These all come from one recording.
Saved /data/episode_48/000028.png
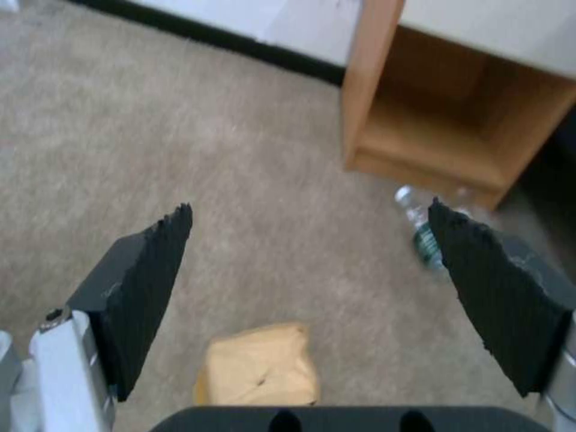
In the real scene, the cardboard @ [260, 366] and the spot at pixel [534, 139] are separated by 68.5 cm, point to point.
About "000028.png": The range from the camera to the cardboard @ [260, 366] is 38.4 cm.
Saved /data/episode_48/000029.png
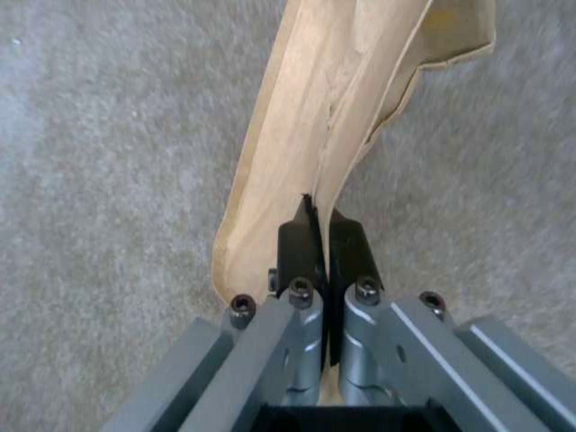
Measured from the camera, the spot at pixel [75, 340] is 31.1 cm away.
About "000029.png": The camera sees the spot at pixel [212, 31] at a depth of 27.9 cm.
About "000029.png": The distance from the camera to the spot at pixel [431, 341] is 7.0 cm.
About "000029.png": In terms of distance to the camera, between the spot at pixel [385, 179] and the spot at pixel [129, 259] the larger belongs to the spot at pixel [129, 259].
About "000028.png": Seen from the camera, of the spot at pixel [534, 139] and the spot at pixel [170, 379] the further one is the spot at pixel [534, 139].
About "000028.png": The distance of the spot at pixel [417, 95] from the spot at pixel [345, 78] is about 21.5 cm.
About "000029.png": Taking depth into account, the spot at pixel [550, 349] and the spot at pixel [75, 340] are 42.2 cm apart.
